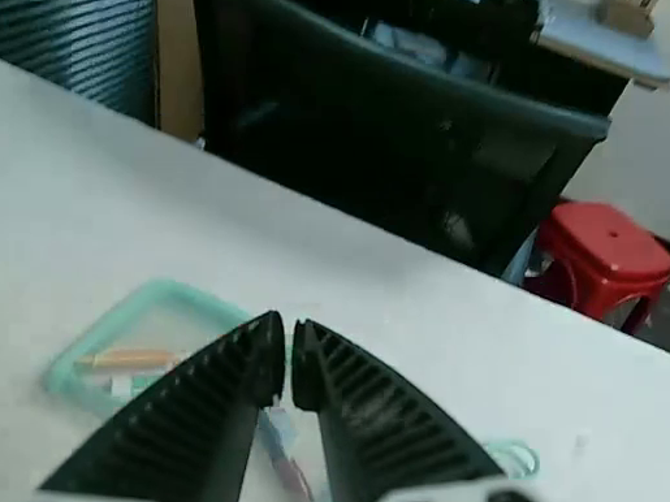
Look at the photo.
Which would the camera see as farther away: the point at (482, 363) or the point at (286, 474)? Tell me briefly.
Answer: the point at (482, 363)
In terms of distance to the camera, which is greater: the point at (185, 272) or the point at (582, 285)? Tell me briefly.
Answer: I'd go with the point at (582, 285).
Tell which is farther away: the point at (612, 247) or the point at (276, 306). Tell me briefly.
Answer: The point at (612, 247) is the more distant one.
what's the real distance the point at (126, 288) to the point at (276, 306)
In cm, please. Tell me briefly.
Answer: About 12.2 cm.
If I'm looking through this camera, how far away is the point at (126, 288) in cm? Tell me briefly.
Answer: It's about 47.5 cm away.
What distance is there between the point at (482, 363) and the point at (185, 272) in cm? Tell me briefly.
Answer: That's roughly 27.2 cm.
